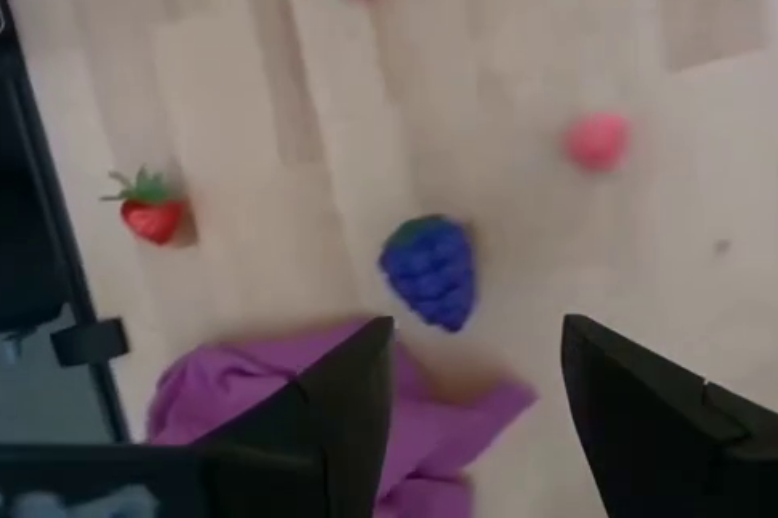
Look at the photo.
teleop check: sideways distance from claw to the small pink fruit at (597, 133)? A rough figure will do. Right 0.07 m.
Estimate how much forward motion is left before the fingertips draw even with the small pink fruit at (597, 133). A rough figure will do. 0.16 m.
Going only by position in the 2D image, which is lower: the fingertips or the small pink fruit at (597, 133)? The fingertips.
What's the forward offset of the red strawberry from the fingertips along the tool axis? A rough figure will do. 0.19 m.
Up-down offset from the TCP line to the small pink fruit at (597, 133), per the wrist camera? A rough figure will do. Up 0.02 m.
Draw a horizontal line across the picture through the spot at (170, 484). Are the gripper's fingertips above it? Yes.
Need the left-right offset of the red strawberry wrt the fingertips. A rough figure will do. Left 0.17 m.
